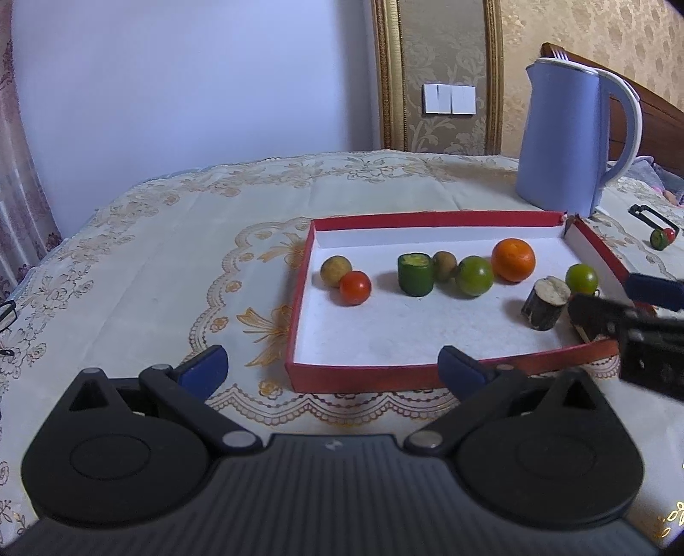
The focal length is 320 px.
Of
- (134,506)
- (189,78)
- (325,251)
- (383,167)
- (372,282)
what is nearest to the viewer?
(134,506)

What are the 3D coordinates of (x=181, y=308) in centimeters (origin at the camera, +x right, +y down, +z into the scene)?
(-14.5, 3.6, 28.0)

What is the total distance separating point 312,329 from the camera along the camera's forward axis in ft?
0.813

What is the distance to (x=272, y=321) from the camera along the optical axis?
25.7cm

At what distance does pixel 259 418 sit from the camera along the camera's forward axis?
0.184 m

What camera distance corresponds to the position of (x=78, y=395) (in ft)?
0.218

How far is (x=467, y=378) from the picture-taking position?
10.2 cm

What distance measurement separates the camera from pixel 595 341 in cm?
16.2

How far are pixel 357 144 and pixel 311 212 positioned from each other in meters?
0.606

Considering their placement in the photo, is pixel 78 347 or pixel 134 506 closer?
pixel 134 506

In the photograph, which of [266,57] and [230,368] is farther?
[266,57]

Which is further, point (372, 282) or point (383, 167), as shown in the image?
point (383, 167)

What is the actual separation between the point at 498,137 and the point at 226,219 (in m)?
0.873

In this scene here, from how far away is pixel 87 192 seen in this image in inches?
33.12

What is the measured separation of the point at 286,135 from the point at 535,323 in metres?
0.854

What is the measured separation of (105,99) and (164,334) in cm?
92.6

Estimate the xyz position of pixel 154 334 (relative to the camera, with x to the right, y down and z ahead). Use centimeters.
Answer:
(-16.2, 5.8, 25.3)

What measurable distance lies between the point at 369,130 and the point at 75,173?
1009mm

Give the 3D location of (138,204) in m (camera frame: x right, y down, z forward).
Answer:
(-0.381, -0.129, 0.530)

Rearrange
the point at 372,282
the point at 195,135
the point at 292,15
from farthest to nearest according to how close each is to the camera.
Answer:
the point at 195,135 → the point at 292,15 → the point at 372,282

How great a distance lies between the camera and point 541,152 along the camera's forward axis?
36.7 cm

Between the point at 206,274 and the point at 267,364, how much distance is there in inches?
5.83

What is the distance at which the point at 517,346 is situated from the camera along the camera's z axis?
0.211 metres
